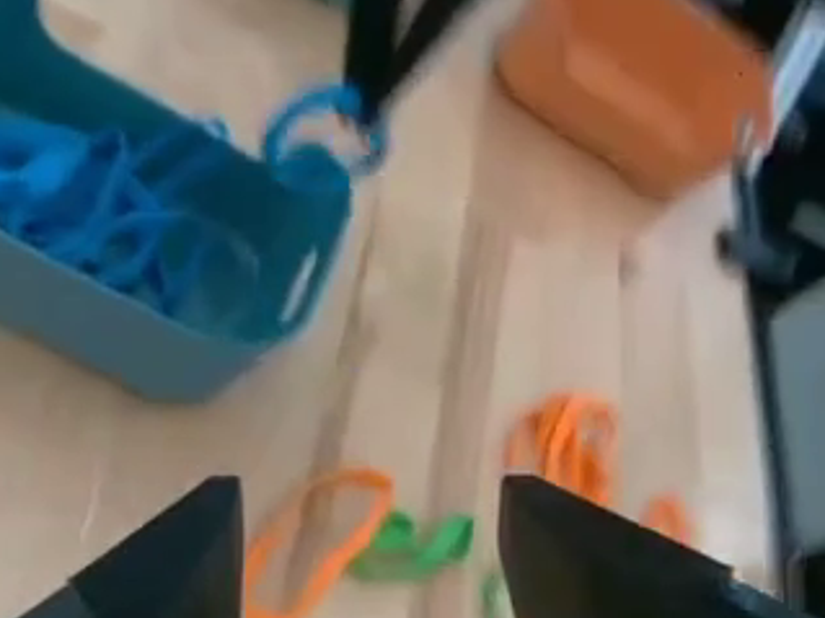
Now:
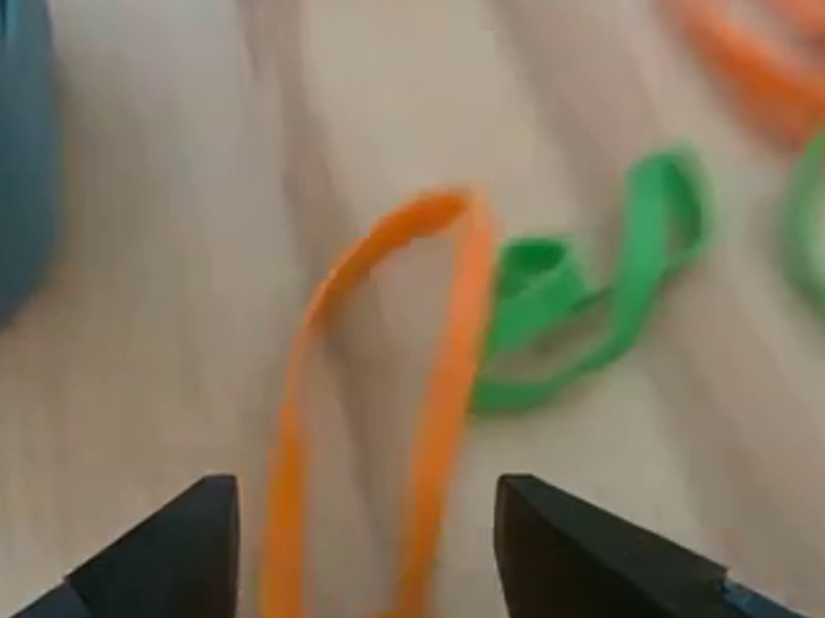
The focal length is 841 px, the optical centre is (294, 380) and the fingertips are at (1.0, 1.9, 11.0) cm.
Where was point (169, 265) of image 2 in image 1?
[260, 429]
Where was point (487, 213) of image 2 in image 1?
[393, 493]
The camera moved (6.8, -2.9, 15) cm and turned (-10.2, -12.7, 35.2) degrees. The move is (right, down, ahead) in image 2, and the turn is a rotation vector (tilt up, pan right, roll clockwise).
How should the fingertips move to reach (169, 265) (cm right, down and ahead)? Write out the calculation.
Match in image 1: (260, 429)
Lens distortion: small
Corrected for the turn = (260, 429) rotated by (10.2, 12.7, -35.2) degrees = (427, 241)
Shift in x = 427 - 169 = 258 px
Pixels from centre = 427 - 294 = 133 px
Depth = (focal length × move right - pixels from centre × move ahead) / shift = (841 × 6.8 - 133 × 15) / 258 = (5718.8 - 1995) / 258 = 3723.8 / 258 = 14.4 cm
Right of the camera = (x - centre x) × depth / focal length = (169 - 294) × 14.4 / 841 = -2.1 cm
Down from the camera = (y - centre y) × depth / focal length = (265 - 380) × 14.4 / 841 = -2.0 cm
From the fingertips = (right, down, depth) - fingertips = (-2.1, -2.0, 14.4) - (1.0, 1.9, 11.0) = (-3.1, -3.9, 3.4) cm
Between the fingers? no
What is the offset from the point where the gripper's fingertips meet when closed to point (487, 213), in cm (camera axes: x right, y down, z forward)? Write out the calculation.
Match in image 1: (393, 493)
Lens distortion: small
Corrected for the turn = (393, 493) rotated by (10.2, 12.7, -35.2) degrees = (583, 213)
Shift in x = 583 - 487 = 96 px
Pixels from centre = 583 - 294 = 289 px
Depth = (focal length × move right - pixels from centre × move ahead) / shift = (841 × 6.8 - 289 × 15) / 96 = (5718.8 - 4335) / 96 = 1383.8 / 96 = 14.4 cm
Right of the camera = (x - centre x) × depth / focal length = (487 - 294) × 14.4 / 841 = 3.3 cm
Down from the camera = (y - centre y) × depth / focal length = (213 - 380) × 14.4 / 841 = -2.9 cm
From the fingertips = (right, down, depth) - fingertips = (3.3, -2.9, 14.4) - (1.0, 1.9, 11.0) = (2.3, -4.8, 3.4) cm
Between the fingers? no
